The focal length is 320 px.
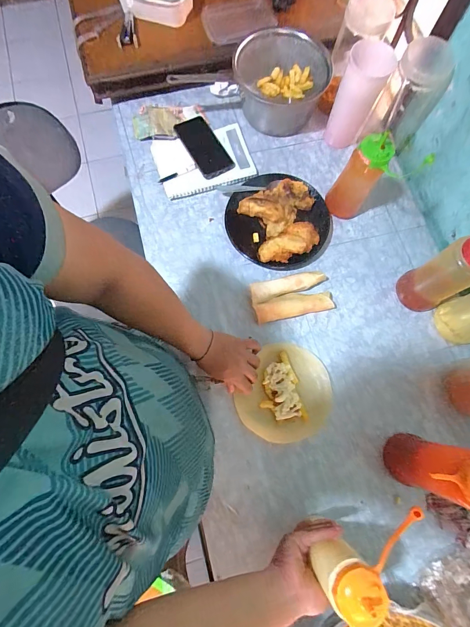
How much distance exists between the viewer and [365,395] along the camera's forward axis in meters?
0.641

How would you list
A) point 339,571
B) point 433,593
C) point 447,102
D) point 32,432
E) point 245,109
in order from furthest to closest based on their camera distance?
point 245,109 → point 447,102 → point 433,593 → point 339,571 → point 32,432

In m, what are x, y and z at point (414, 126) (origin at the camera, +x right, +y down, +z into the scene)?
(0.387, -0.405, 0.701)

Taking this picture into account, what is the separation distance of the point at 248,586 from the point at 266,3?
108.1 centimetres

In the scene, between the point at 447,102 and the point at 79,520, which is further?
the point at 447,102

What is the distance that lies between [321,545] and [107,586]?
364 millimetres

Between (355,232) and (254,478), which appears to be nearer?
(254,478)

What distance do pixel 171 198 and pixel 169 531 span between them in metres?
0.617

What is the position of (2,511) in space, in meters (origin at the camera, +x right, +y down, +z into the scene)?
(-0.114, 0.097, 0.159)

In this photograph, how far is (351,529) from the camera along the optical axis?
0.563 metres

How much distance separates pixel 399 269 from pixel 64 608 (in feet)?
2.378

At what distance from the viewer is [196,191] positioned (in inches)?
28.45

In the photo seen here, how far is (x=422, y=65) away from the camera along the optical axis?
1.977 feet

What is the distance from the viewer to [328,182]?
2.442 feet

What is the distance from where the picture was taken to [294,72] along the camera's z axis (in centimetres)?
71.2

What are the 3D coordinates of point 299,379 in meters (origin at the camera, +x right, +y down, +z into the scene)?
(0.125, 0.129, 0.631)

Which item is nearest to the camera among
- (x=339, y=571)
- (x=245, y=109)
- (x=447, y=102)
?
(x=339, y=571)

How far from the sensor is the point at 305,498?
584 millimetres

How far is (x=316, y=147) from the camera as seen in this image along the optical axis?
762 millimetres

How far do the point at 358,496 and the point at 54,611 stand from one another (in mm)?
554

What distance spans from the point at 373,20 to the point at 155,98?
0.488 metres

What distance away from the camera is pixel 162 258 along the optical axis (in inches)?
26.94

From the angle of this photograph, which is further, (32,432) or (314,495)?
(314,495)
